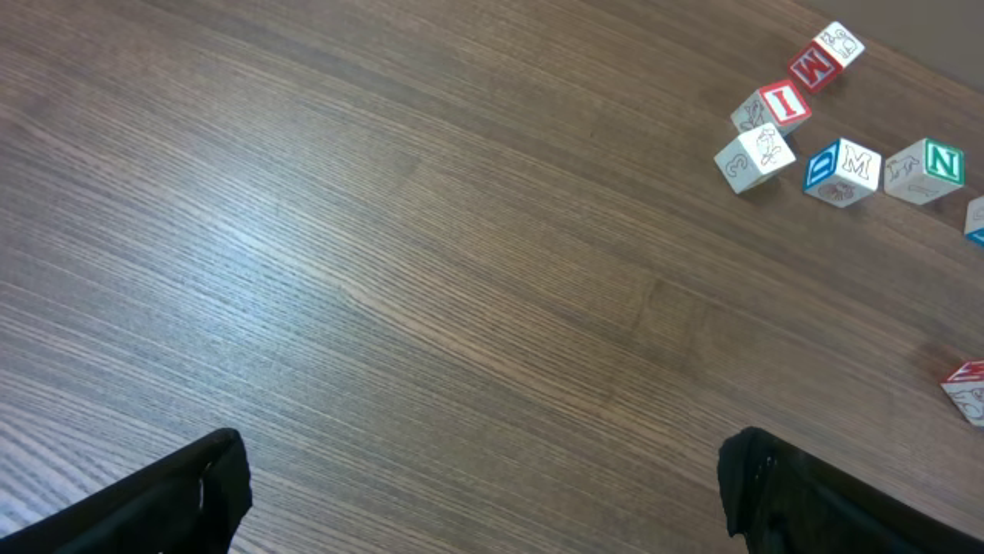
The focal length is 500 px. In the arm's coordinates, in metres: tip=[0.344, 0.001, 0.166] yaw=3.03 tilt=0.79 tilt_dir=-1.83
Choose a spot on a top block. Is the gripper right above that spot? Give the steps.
Top block: at (835, 48)
Where the gripper would land: (439, 447)
Gap right in the picture ≈ 0.266 m
Gap up in the picture ≈ 0.269 m
Picture right, in the arm's axes = (cos(yaw), sin(yaw)) = (cos(3.03), sin(3.03)) = (-0.994, 0.111)
Picture up, in the arm's axes = (-sin(yaw), cos(yaw)) = (-0.111, -0.994)
Move = gap right × picture right + gap up × picture up = 0.266 × (-0.994, 0.111) + 0.269 × (-0.111, -0.994) = (-0.294, -0.238) m
New position = tip + move = (0.344, 0.001) + (-0.294, -0.238) = (0.050, -0.237) m
Length of the move = √((-0.294)² + (-0.238)²) = 0.378 m
Lined up (within 0.02 m)? 0.378 ≥ 0.02, so no
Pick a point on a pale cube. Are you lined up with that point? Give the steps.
Pale cube: at (757, 154)
Where the gripper would land: (439, 447)
Gap right in the picture ≈ 0.191 m
Gap up in the picture ≈ 0.176 m
Picture right, in the arm's axes = (cos(yaw), sin(yaw)) = (cos(3.03), sin(3.03)) = (-0.994, 0.111)
Picture up, in the arm's axes = (-sin(yaw), cos(yaw)) = (-0.111, -0.994)
Move = gap right × picture right + gap up × picture up = 0.191 × (-0.994, 0.111) + 0.176 × (-0.111, -0.994) = (-0.209, -0.154) m
New position = tip + move = (0.344, 0.001) + (-0.209, -0.154) = (0.135, -0.153) m
Length of the move = √((-0.209)² + (-0.154)²) = 0.260 m
Lined up (within 0.02 m)? 0.260 ≥ 0.02, so no
